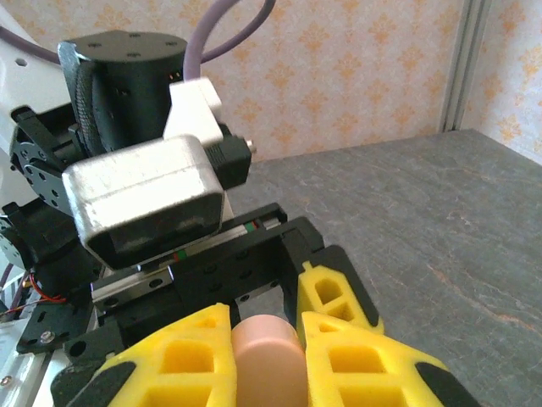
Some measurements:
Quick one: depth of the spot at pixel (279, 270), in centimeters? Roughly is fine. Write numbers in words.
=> Seventeen centimetres.
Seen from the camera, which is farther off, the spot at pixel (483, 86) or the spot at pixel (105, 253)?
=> The spot at pixel (483, 86).
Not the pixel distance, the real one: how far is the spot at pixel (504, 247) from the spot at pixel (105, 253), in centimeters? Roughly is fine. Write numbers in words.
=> Forty-nine centimetres.
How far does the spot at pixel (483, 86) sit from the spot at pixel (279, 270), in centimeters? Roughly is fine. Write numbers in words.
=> Seventy-four centimetres.
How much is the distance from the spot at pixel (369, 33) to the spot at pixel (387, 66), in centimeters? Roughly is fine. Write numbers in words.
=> Eight centimetres.
